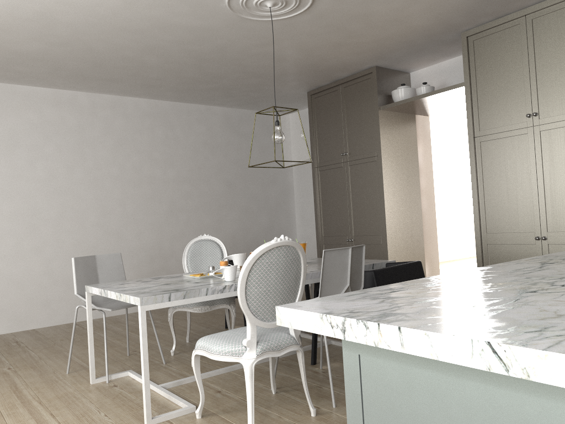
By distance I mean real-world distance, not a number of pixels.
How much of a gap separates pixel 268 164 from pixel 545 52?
12.1 ft

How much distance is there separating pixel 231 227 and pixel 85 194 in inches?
70.6

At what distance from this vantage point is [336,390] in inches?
99.8

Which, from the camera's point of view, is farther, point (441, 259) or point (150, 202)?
point (441, 259)

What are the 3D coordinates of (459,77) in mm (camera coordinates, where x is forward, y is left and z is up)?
(4713, -1703, 1294)

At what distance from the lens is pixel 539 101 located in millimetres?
3635

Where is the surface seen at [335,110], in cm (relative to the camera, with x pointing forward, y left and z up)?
(536, -58, 111)

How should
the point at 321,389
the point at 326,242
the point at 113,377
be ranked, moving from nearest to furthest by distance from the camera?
1. the point at 321,389
2. the point at 113,377
3. the point at 326,242

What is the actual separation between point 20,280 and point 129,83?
219 cm

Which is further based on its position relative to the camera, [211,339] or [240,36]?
[240,36]

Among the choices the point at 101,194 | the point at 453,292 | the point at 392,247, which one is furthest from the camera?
the point at 101,194

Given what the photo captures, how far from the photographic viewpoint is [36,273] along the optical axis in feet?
15.6

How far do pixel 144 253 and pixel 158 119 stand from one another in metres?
1.53

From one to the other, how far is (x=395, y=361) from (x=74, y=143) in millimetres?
4915

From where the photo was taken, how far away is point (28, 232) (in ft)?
15.6

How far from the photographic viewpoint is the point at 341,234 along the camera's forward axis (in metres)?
5.35

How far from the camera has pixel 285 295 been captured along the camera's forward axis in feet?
7.08

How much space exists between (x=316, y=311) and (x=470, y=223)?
30.2 feet

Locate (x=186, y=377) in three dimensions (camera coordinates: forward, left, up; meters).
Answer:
(2.91, 0.57, -0.98)

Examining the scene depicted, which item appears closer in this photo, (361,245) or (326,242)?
(361,245)

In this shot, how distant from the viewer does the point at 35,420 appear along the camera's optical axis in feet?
7.75

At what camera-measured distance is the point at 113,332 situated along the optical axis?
4.33 m

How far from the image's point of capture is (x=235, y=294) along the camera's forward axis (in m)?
2.53
